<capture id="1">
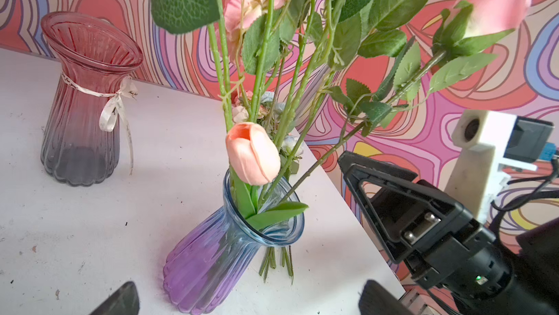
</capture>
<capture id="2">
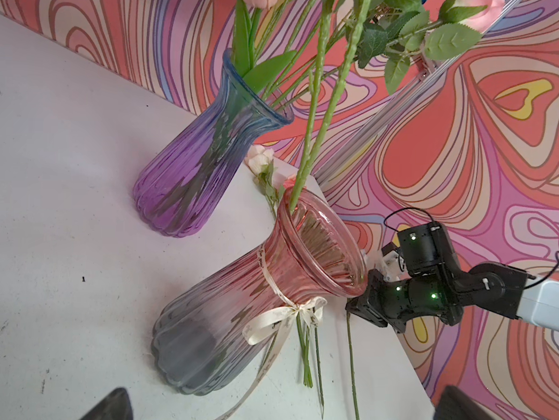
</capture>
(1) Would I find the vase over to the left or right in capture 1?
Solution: left
